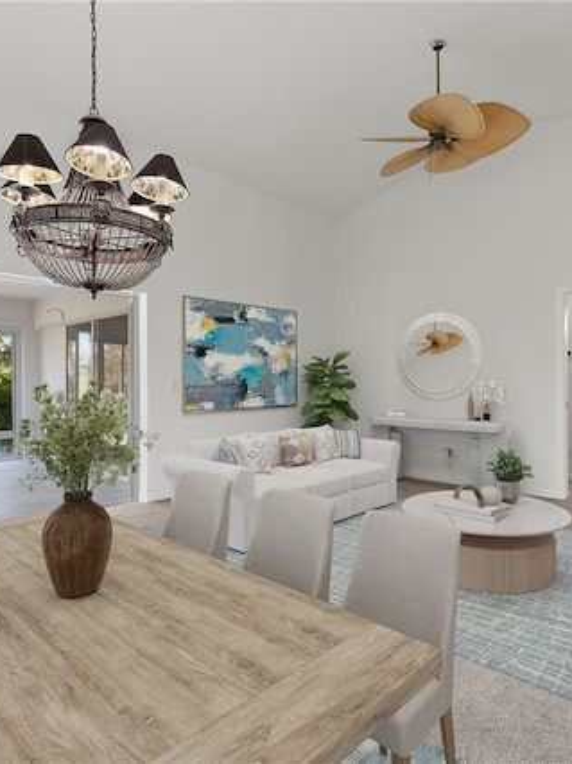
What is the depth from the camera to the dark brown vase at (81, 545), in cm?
147.7
